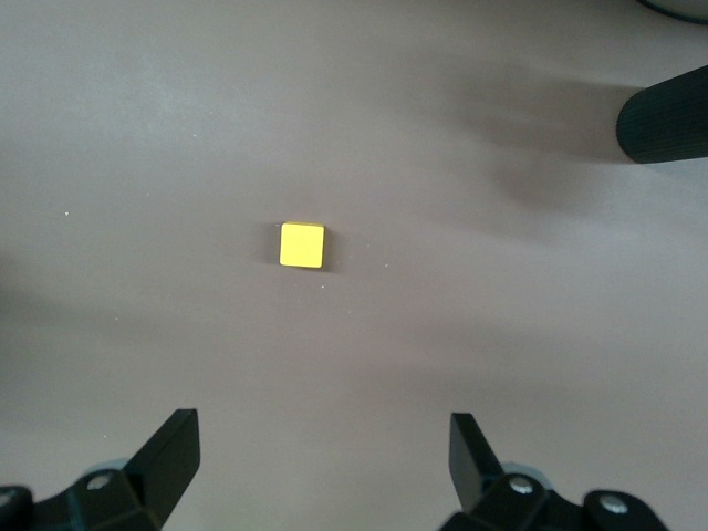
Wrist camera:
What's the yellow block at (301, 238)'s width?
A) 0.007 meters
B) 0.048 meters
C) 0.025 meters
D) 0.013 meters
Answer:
B)
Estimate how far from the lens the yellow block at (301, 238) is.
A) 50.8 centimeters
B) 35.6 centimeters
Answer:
A)
